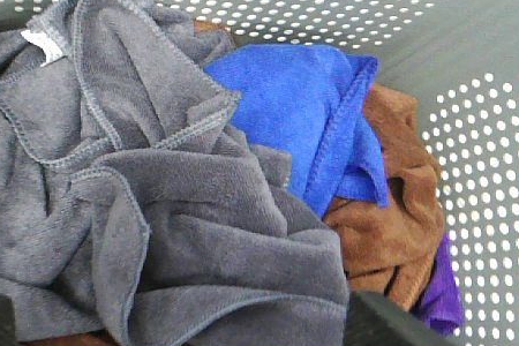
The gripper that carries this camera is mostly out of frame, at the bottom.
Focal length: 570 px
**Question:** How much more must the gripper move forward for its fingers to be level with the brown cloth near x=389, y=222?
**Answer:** 20.6 cm

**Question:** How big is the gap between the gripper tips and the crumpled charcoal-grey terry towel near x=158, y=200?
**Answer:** 18.9 cm

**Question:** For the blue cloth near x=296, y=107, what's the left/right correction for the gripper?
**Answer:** right by 7.5 cm

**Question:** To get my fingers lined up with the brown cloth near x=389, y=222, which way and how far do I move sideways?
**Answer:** right by 12.8 cm

